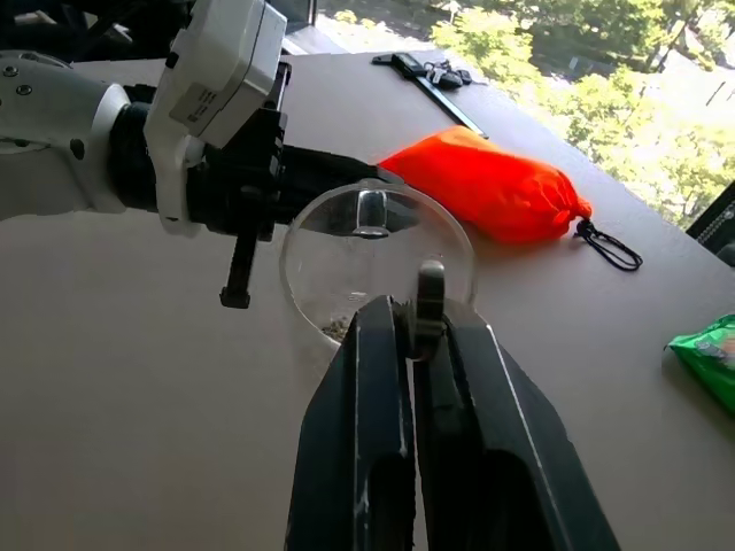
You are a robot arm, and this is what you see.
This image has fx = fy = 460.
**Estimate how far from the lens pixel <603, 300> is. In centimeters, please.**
41.0 centimeters.

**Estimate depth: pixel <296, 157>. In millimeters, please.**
214 millimeters.

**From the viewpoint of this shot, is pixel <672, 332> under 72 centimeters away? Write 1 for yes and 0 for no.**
1

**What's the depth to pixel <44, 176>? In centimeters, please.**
19.8 centimeters.

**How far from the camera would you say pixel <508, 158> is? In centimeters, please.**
41.6 centimeters.

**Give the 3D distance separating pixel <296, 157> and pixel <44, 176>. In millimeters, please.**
112 millimeters.

